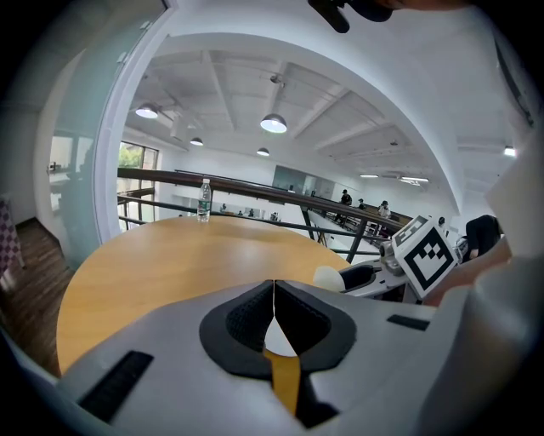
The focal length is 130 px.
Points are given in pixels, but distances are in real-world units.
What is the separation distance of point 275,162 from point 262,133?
1.541m

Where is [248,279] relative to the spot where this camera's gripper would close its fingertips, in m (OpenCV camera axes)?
(-0.075, 0.123, 0.226)

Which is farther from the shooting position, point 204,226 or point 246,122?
point 246,122

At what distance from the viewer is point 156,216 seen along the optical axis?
457.7 cm

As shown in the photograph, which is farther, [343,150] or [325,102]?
[343,150]

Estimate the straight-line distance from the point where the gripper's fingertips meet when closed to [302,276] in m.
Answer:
0.332

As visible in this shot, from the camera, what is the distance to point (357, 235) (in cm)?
110.2

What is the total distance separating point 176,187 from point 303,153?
638.2 cm

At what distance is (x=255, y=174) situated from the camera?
19.627 ft

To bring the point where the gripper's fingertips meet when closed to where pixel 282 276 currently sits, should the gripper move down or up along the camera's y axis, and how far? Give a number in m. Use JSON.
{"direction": "down", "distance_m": 0.133}

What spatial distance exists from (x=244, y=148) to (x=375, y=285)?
6.551m

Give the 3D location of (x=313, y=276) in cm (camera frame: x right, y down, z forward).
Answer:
(14.0, 20.4, 40.7)

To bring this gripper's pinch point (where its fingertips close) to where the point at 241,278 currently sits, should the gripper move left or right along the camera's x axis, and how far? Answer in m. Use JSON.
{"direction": "left", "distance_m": 0.095}

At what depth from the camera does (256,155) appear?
5.743 metres

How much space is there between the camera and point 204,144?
17.122ft

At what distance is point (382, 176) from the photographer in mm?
5613

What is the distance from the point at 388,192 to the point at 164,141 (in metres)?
10.685

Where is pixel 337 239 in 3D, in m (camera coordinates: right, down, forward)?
(2.761, 0.959, 5.041)

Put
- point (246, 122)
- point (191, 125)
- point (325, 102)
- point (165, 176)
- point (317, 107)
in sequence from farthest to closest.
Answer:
point (246, 122), point (191, 125), point (317, 107), point (325, 102), point (165, 176)

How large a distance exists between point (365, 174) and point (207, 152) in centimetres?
835.0

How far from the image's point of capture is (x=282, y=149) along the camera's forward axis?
580.6cm

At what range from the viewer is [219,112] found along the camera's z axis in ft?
12.859

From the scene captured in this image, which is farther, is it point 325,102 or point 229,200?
point 229,200

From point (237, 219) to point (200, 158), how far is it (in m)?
6.269

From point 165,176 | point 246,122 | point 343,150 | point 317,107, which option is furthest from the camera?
point 343,150

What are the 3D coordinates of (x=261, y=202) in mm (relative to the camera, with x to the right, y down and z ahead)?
(-479, -633, 5418)

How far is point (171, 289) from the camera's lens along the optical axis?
22.7cm
